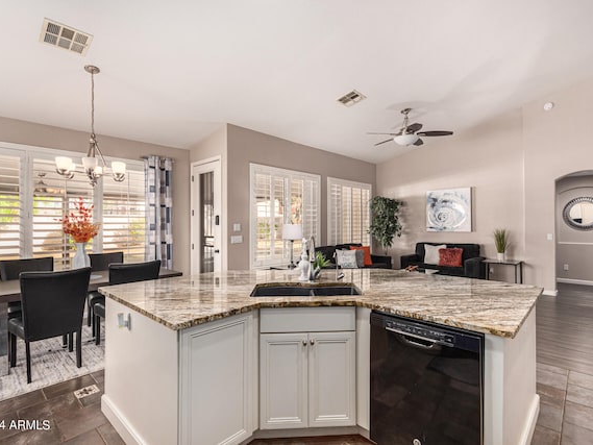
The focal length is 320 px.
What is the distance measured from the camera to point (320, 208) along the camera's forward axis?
635 cm

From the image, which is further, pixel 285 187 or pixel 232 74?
pixel 285 187

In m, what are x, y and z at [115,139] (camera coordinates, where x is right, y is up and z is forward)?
(-2.65, 1.23, 4.90)

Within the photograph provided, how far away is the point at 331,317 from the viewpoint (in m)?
2.02

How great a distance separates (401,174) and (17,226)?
270 inches

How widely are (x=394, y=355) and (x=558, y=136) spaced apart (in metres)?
6.01

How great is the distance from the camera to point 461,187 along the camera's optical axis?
21.9 feet

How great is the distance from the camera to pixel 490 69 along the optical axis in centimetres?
422

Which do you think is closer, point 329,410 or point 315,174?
point 329,410

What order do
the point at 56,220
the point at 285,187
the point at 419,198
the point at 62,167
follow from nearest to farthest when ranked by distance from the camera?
the point at 62,167, the point at 56,220, the point at 285,187, the point at 419,198

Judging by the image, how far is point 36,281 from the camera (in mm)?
2858

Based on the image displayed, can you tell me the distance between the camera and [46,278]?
2889mm

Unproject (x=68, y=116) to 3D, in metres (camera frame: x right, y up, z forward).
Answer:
(-2.84, 1.33, 4.19)

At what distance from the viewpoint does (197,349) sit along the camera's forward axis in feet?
5.63

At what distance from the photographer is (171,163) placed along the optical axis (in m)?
5.37

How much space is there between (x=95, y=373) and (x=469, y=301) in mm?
3236

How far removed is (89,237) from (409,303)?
3.45 metres

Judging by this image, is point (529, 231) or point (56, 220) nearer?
point (56, 220)

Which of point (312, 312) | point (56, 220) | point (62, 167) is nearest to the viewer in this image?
point (312, 312)

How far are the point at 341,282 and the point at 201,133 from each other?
364cm

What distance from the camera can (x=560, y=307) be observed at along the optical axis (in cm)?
493

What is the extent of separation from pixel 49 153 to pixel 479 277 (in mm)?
6841

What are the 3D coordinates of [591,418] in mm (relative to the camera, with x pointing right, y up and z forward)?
(2088, -1385, 2205)
